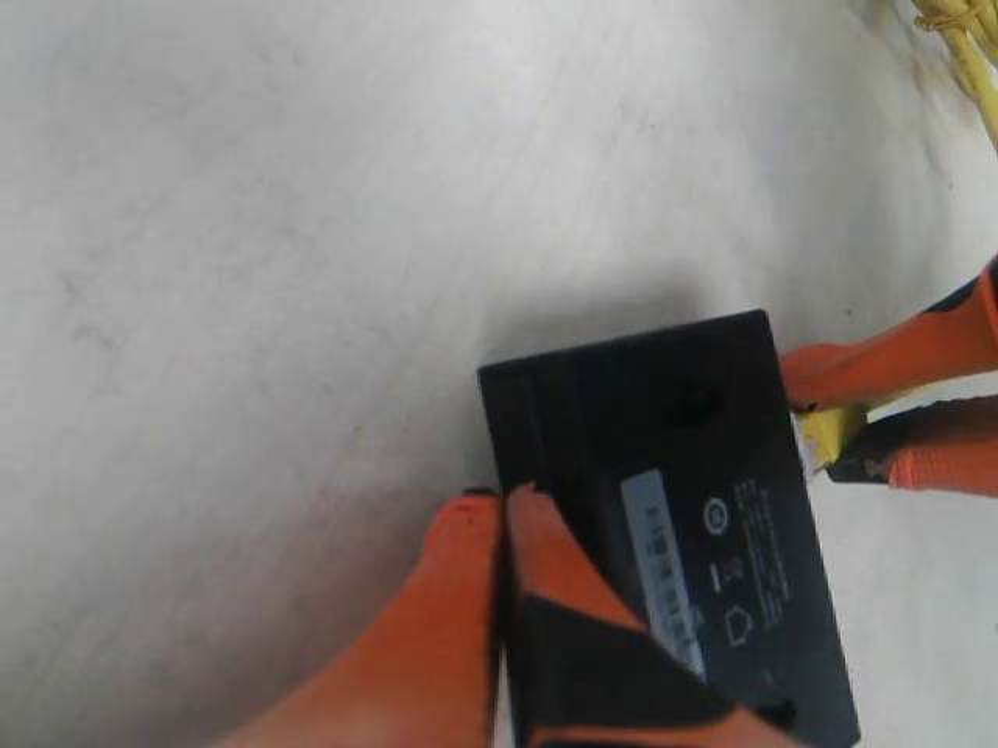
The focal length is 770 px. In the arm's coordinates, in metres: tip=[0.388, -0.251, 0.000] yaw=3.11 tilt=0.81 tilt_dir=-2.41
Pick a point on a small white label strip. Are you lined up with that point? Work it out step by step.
Small white label strip: pixel (643, 491)
Where the gripper would land if lowered vertically: (460, 537)
Offset right in the picture ≈ 0.016 m
Offset up in the picture ≈ 0.009 m
Picture right, in the arm's axes = (cos(yaw), sin(yaw)) = (cos(3.11), sin(3.11)) = (-1.000, 0.032)
Picture up, in the arm's axes = (-sin(yaw), cos(yaw)) = (-0.032, -1.000)
Move = offset right · picture right + offset up · picture up = 0.016 · (-1.000, 0.032) + 0.009 · (-0.032, -1.000) = (-0.016, -0.008) m
Goal = tip + move = (0.388, -0.251) + (-0.016, -0.008) = (0.372, -0.259) m
Distance to move = √((-0.016)² + (-0.008)²) = 0.018 m
Lined up (within 0.02 m)? 0.018 < 0.02, so yes
